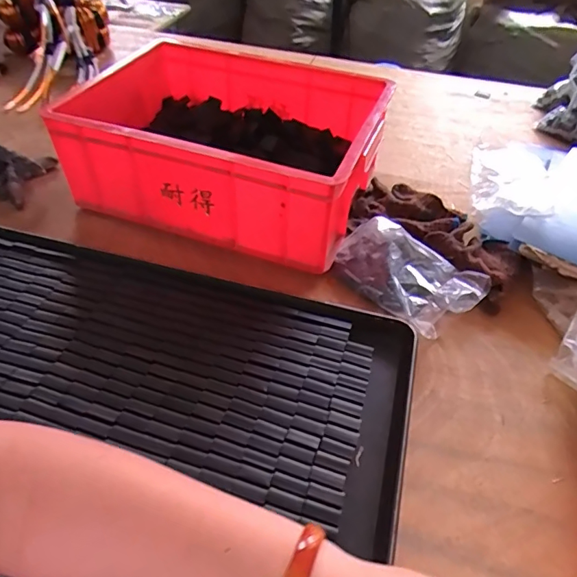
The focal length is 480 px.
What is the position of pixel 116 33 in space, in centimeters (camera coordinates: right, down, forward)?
(-43.5, -64.4, 120.3)

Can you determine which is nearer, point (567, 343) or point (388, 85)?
point (567, 343)

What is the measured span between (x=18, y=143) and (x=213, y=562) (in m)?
0.82

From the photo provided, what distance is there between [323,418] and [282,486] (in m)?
0.08

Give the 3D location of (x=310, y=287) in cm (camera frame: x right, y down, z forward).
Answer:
(2.9, -0.1, 62.1)

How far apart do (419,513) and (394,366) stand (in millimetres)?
150

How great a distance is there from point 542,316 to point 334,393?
0.29 metres

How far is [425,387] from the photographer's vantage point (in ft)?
1.70

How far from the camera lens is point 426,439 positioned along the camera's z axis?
18.74 inches

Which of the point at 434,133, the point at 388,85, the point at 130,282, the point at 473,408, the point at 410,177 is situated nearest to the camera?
the point at 473,408

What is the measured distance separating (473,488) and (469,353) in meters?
0.16

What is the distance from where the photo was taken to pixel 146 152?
59.0 centimetres

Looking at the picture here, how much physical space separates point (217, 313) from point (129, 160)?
24.0 centimetres

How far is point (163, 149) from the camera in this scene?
56.8cm

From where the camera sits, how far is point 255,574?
26.3 cm

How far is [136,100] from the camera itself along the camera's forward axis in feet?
2.59

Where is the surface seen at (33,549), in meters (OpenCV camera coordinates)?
(-0.140, 0.143, 0.262)

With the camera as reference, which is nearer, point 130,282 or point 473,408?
point 473,408

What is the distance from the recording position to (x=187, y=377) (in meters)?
0.49

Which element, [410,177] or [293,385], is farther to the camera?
[410,177]

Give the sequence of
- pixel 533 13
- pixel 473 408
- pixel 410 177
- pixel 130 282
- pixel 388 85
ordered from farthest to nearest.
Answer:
pixel 533 13 > pixel 410 177 > pixel 388 85 > pixel 130 282 > pixel 473 408

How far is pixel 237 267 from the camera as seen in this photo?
65.0cm

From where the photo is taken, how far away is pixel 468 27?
2316 millimetres
